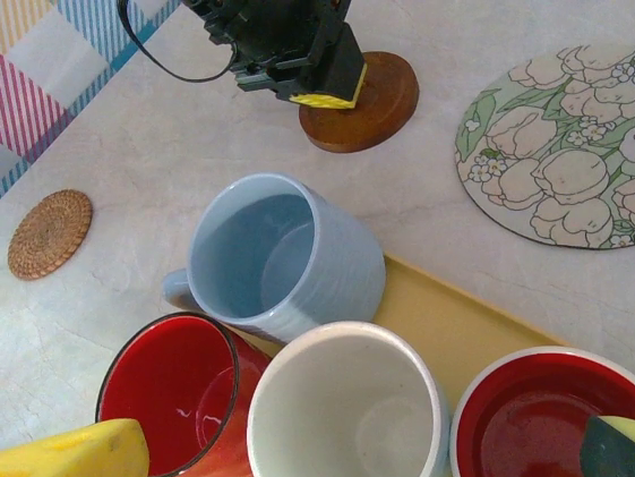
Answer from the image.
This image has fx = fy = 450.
> In the camera view, is neither 'the gripper is left of the blue cup seen at (283,265)' nor 'the blue cup seen at (283,265) is right of the gripper' false? Answer in JSON.
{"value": "no"}
> For someone facing the camera, would it be right to tell them the red cup seen at (185,376) is on their right compared to the blue cup seen at (283,265)? Answer in JSON.
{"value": "yes"}
> To drag the red cup seen at (185,376) toward the centre of the photo, which way should it be pulled, right or left? Answer in JSON.
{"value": "right"}
> In a left-right mirrored copy of this photo, which side shows the floral coaster seen at (590,150), right or left? Answer in JSON.
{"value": "left"}
